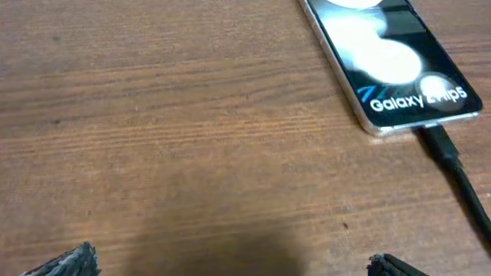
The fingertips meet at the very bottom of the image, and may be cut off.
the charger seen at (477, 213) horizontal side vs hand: right
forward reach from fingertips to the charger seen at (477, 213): 1.7 inches
